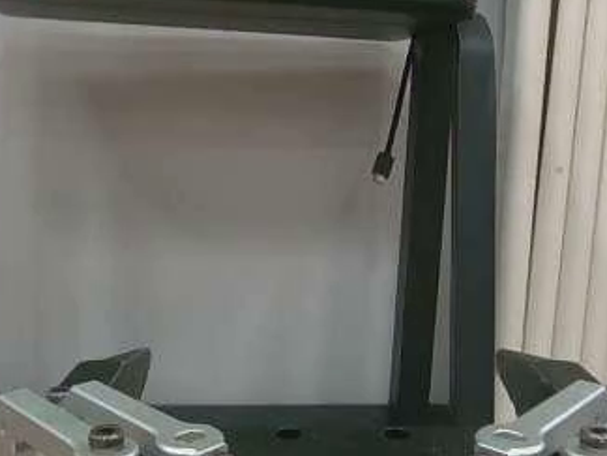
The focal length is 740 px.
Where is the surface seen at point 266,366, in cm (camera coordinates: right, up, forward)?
(-5.0, -18.9, 100.8)

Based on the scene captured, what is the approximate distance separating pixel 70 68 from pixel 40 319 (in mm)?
330

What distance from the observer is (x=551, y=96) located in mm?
840

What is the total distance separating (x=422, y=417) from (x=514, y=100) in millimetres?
403

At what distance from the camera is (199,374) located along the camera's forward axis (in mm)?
999

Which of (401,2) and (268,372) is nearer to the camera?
(401,2)

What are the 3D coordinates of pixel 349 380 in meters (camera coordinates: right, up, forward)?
(0.063, -0.210, 1.024)

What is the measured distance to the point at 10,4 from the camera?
2.358 feet

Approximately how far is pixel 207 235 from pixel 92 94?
0.23 m

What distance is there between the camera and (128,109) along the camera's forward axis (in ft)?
3.03

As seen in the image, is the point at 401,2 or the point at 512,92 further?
the point at 512,92

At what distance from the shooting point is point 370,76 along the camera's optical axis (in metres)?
0.95

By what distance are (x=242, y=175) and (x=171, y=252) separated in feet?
0.45

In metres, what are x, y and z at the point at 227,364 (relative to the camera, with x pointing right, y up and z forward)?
(-0.103, -0.185, 1.002)

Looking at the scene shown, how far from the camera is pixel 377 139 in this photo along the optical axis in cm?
97.0

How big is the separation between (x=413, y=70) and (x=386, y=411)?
449mm

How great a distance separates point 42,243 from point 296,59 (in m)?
0.41

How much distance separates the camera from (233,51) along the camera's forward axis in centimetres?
92.5

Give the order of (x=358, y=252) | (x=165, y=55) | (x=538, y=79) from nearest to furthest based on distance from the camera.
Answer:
(x=538, y=79) → (x=165, y=55) → (x=358, y=252)

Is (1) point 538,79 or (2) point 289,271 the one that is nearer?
(1) point 538,79

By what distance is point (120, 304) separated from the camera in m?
0.97

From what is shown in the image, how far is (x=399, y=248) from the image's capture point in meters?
0.91

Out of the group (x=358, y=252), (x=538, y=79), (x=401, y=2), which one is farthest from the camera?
(x=358, y=252)
